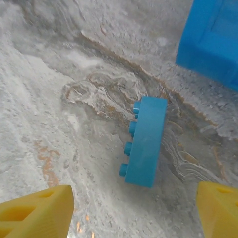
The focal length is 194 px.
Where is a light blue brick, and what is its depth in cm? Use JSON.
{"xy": [146, 141], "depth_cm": 13.6}
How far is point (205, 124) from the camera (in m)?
0.166
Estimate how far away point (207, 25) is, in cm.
12.2
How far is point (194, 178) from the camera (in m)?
0.155
